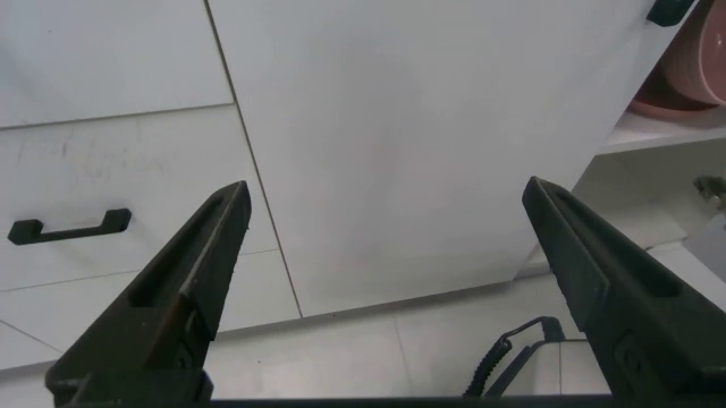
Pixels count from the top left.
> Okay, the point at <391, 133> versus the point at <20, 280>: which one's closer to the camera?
The point at <391, 133> sits closer.
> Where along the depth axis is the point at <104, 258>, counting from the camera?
About 43.1 centimetres.
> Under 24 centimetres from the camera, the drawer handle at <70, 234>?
no
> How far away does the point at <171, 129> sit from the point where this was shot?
Around 31.3 centimetres.
